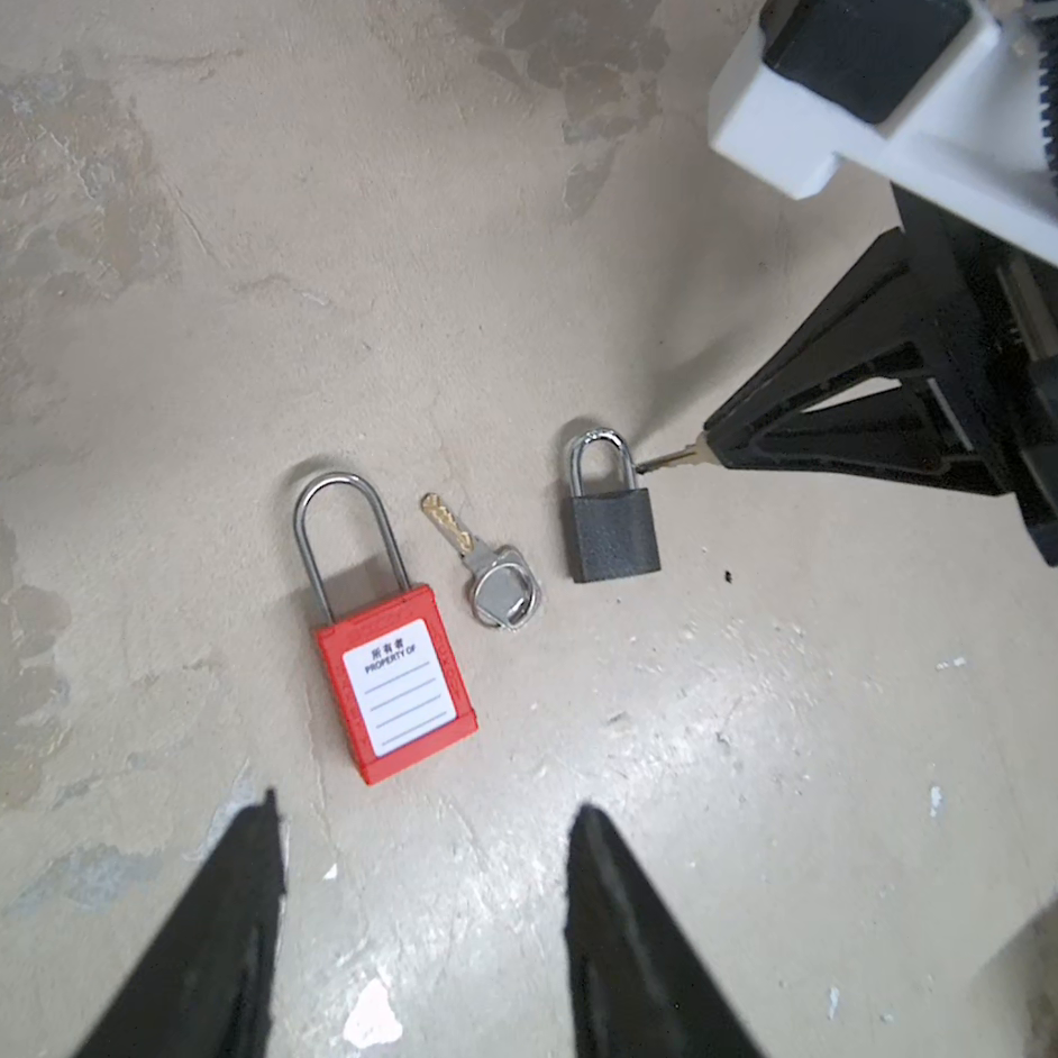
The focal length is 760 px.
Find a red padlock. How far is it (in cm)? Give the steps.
Pixel: (389, 648)
Edge pixels: (315, 640), (435, 599)
Apparent size = sqrt((435 - 315)^2 + (640 - 599)^2) = 127 px
Physical size ≈ 3.8 cm
Depth = focal length * physical size / apparent size = 760 * 3.8 / 127 = 22.7 cm
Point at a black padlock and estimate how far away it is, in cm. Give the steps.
Pixel: (605, 521)
Edge pixels: (568, 510), (649, 497)
Apparent size = sqrt((649 - 568)^2 + (510 - 497)^2) = 82 px
Physical size ≈ 3.0 cm
Depth = focal length * physical size / apparent size = 760 * 3.0 / 82 = 27.8 cm
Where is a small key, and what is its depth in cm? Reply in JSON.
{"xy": [501, 587], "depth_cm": 26.1}
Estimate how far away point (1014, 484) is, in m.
0.197
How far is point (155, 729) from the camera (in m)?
0.229
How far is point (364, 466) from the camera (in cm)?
25.9
